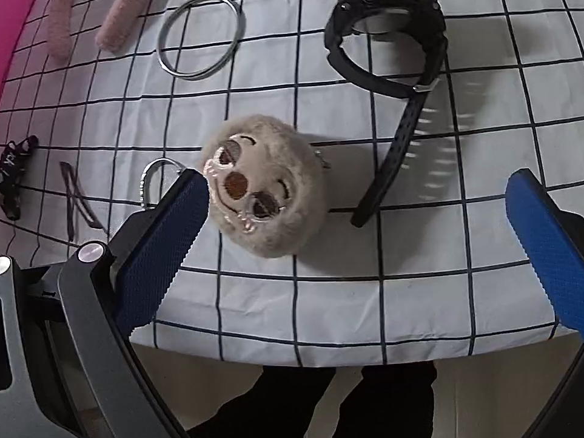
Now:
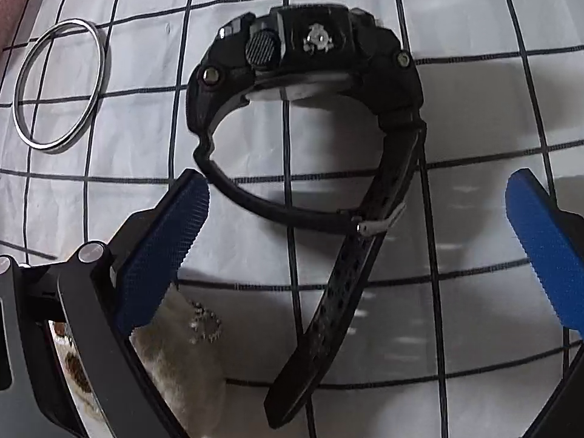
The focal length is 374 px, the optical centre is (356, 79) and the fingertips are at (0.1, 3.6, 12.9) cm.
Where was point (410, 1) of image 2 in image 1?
out of view
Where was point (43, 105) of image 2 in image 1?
[186, 50]
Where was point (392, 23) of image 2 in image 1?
out of view
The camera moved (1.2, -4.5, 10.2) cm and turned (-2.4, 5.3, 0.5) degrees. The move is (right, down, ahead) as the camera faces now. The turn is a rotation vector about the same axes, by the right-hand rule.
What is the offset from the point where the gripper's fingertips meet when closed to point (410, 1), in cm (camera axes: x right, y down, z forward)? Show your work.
Same point in image 1: out of view, so can't triangulate
Depth ≈ 15.2 cm
Right of the camera = (x - centre x) × depth / focal length = (410 - 356) × 15.2 / 374 = 2.2 cm
Down from the camera = (y - centre y) × depth / focal length = (1 - 79) × 15.2 / 374 = -3.2 cm
From the fingertips = (right, down, depth) - fingertips = (2.2, -3.2, 15.2) - (0.1, 3.6, 12.9) = (2.1, -6.8, 2.3) cm
Between the fingers? no
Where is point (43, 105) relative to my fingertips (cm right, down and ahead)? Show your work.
Same point in image 1: (186, 50)
Lens distortion: too large to triangulate
Depth ≈ 14.3 cm
Right of the camera ≈ -16.3 cm
Down from the camera ≈ 1.3 cm
From the fingertips = (right, down, depth) - fingertips = (-16.3, 1.3, 14.3) - (0.1, 3.6, 12.9) = (-16.4, -2.3, 1.4) cm
Between the fingers? no
